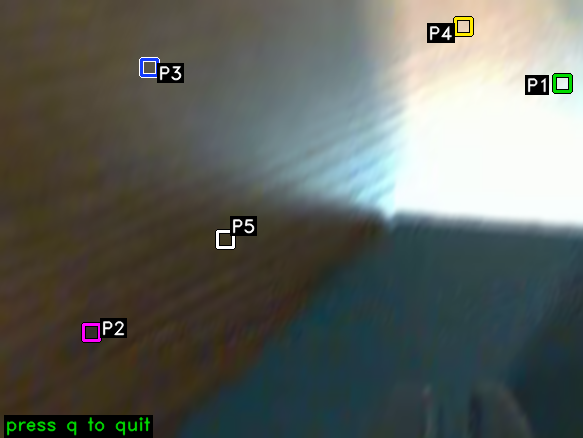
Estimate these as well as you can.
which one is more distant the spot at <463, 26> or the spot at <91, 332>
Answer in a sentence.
For the spot at <463, 26> versus the spot at <91, 332>, the deeper object is the spot at <463, 26>.

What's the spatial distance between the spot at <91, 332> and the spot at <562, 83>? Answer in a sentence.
The spot at <562, 83> lies at a distance from the spot at <91, 332> of about 31.1 cm.

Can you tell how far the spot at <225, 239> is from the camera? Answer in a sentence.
In this image, the depth of the spot at <225, 239> is roughly 26.3 cm.

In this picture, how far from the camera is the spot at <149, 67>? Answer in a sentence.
The spot at <149, 67> sits 23.4 cm from the camera.

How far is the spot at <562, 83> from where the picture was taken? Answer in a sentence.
The camera sees the spot at <562, 83> at a depth of 45.5 cm.

